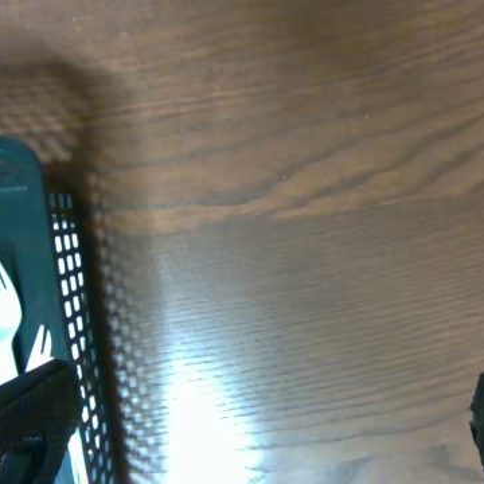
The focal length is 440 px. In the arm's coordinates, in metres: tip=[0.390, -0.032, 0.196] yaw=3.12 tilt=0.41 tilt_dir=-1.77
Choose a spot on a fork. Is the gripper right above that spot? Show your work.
Fork: at (0, 309)
Going straight down, the gripper lands at: (252, 282)
Gap right in the image: about -0.165 m
Gap up in the image: about -0.017 m
Image right, in the arm's axes = (cos(yaw), sin(yaw)) = (cos(3.12), sin(3.12)) = (-1.000, 0.022)
Image up, in the arm's axes = (-sin(yaw), cos(yaw)) = (-0.022, -1.000)
Move = gap right * image right + gap up * image up = -0.165 * (-1.000, 0.022) + (-0.017) * (-0.022, -1.000) = (0.165, 0.013) m
Goal = tip + move = (0.390, -0.032) + (0.165, 0.013) = (0.555, -0.019) m
Distance to move = sqrt(0.165^2 + 0.013^2) = 0.166 m
Lined up (within 0.02 m)? 0.166 >= 0.02, so no
